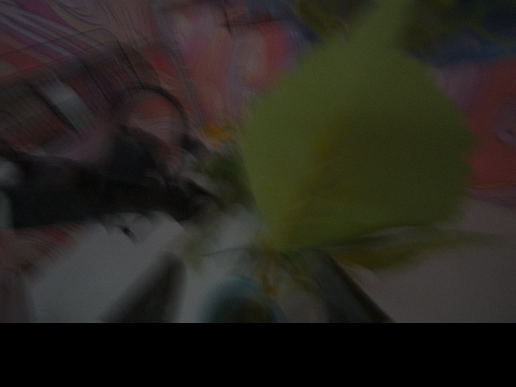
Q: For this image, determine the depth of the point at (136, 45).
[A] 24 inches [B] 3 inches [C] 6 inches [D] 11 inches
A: [A]
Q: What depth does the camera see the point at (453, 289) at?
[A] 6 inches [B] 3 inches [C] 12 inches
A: [C]
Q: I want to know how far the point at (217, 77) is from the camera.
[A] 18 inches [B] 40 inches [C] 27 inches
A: [C]
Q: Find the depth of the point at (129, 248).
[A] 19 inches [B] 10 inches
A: [A]
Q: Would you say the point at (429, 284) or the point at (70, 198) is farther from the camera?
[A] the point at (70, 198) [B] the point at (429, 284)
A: [B]
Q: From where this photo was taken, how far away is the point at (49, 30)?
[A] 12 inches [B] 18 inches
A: [B]
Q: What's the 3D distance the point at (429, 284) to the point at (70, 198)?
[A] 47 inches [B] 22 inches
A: [B]
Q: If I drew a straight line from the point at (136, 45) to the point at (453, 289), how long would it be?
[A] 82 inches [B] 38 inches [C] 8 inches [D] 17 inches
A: [B]
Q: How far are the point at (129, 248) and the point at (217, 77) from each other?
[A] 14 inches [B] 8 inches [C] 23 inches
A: [C]
